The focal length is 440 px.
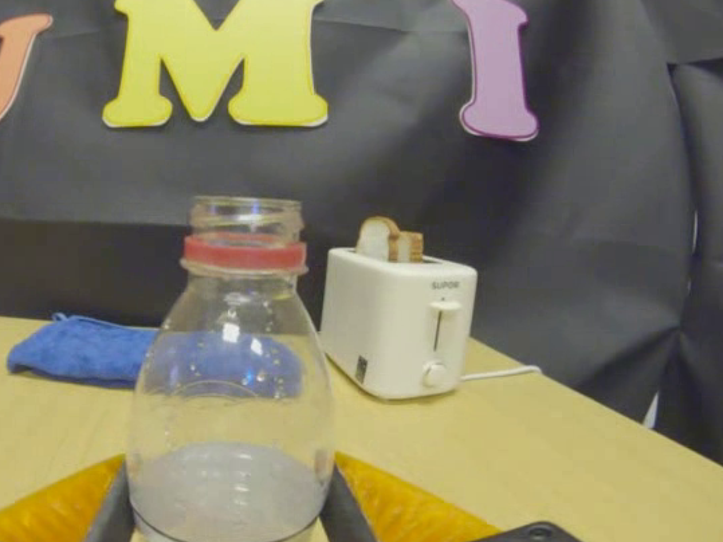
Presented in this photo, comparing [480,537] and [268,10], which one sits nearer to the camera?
[480,537]

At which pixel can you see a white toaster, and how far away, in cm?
(397, 321), 45.0 cm

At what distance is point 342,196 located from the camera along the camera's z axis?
0.637 m

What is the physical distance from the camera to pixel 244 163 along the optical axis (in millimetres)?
606

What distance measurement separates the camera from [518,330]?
71.8 centimetres

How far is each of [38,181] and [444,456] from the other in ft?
2.387

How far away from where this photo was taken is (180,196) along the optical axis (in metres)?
0.596

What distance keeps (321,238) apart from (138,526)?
568 millimetres

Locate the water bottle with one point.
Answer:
[230,444]

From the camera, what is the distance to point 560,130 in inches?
25.61

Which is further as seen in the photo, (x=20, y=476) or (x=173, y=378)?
(x=20, y=476)

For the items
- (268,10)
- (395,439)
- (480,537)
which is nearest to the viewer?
(480,537)

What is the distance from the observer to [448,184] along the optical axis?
658 millimetres

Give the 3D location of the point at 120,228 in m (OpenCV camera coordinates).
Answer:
(-0.368, -0.076, 0.582)

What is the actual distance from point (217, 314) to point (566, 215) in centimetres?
71.3

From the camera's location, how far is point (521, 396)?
497 mm

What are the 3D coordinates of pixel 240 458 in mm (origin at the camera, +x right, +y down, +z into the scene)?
(-27, 54, 96)

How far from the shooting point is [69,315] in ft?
1.964

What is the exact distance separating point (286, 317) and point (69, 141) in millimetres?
675
